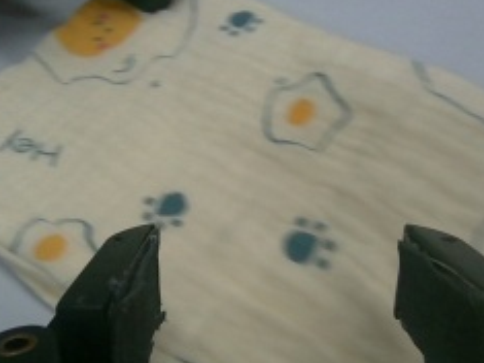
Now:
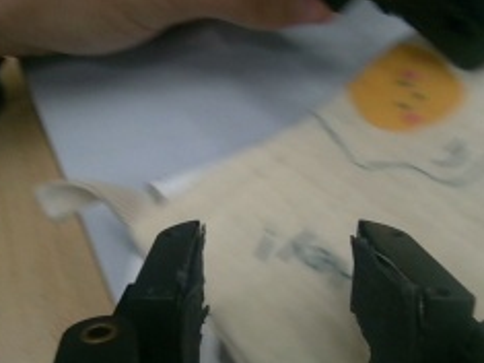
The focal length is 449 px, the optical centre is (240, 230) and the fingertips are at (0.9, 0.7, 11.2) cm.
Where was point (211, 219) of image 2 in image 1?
out of view
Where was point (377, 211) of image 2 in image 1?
[70, 108]
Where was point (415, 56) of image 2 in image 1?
[105, 4]
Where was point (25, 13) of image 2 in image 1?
out of view
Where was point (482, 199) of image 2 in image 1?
[141, 88]
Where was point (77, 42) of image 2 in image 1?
out of view
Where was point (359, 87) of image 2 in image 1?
[65, 30]
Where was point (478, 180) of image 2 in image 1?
[140, 77]
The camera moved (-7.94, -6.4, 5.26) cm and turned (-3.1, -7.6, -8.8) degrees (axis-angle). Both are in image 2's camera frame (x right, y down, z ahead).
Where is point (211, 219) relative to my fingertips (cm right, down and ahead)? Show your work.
Match in image 1: out of view, so can't triangulate
Estimated depth ~ 14.7 cm
Right of the camera = (x - centre x) * depth / focal length = (211 - 240) * 14.7 / 449 = -0.9 cm
Down from the camera = (y - centre y) * depth / focal length = (219 - 230) * 14.7 / 449 = -0.4 cm
Offset = (right, down, depth) - fingertips = (-0.9, -0.4, 14.7) - (0.9, 0.7, 11.2) = (-1.8, -1.1, 3.5) cm
Between the fingers? no
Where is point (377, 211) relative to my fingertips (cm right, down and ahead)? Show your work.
Match in image 1: (70, 108)
Lens distortion: small
Corrected for the turn = (70, 108) rotated by (3.1, 7.6, 8.8) degrees = (154, 67)
Parallax in x = 154 - 377 = -223 px
Pixels from centre = 154 - 240 = -86 px
Depth = (focal length * move right - pixels from centre * move ahead) / parallax = (449 * (-7.94) - (-86) * 5.26) / (-223) = (-3565.06 - (-452.36)) / (-223) = -3112.7 / (-223) = 14.0 cm
Right of the camera = (x - centre x) * depth / focal length = (377 - 240) * 14.0 / 449 = 4.3 cm
Down from the camera = (y - centre y) * depth / focal length = (211 - 230) * 14.0 / 449 = -0.6 cm
Offset = (right, down, depth) - fingertips = (4.3, -0.6, 14.0) - (0.9, 0.7, 11.2) = (3.4, -1.3, 2.8) cm
Between the fingers? no
